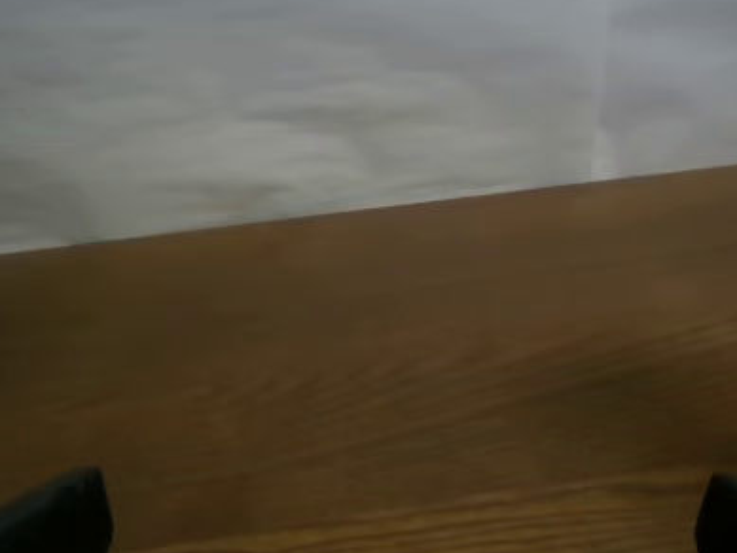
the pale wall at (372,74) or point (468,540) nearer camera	Point (468,540)
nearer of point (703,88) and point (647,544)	Point (647,544)
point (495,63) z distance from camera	58.0 centimeters
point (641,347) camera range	39.4 centimeters
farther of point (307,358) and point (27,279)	Point (27,279)
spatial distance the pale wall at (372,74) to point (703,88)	33.4 centimeters
